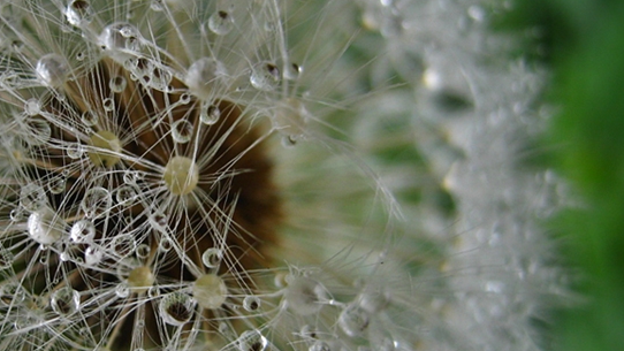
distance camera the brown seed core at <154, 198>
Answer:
~2.0 inches
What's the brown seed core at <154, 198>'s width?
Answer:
~0.6 inches
